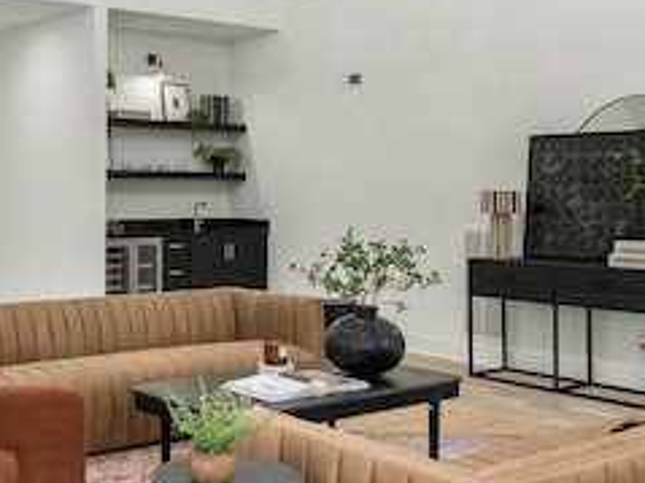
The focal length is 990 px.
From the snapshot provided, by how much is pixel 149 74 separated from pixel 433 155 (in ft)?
9.07

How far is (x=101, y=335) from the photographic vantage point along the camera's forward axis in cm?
524

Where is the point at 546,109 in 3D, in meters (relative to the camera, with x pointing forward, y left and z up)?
(7.20, -1.55, 0.94)

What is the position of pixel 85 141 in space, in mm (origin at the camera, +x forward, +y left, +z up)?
(7821, 1934, 812)

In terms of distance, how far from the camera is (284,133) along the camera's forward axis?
9.14m

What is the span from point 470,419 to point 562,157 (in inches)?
85.5

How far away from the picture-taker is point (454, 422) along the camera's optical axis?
219 inches

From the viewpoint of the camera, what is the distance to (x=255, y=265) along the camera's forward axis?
9.23 m

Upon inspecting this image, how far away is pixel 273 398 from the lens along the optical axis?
3.93 metres

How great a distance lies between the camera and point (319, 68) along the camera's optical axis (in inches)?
345

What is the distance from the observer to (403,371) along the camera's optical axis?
4.70 meters

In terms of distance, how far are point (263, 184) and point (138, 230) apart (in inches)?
60.0

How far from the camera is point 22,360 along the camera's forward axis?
4.90 m

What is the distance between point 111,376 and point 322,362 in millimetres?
1001

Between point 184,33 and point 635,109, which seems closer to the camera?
point 635,109

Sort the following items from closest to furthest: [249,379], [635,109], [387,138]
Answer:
1. [249,379]
2. [635,109]
3. [387,138]

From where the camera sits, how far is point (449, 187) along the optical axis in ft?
25.6

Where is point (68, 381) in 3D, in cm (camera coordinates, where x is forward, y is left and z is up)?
(446, 117, -64)

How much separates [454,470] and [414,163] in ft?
19.7

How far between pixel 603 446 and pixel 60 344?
3325 millimetres

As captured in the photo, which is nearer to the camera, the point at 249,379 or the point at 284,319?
the point at 249,379

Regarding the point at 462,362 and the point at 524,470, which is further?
the point at 462,362

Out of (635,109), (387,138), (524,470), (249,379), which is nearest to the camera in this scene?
(524,470)
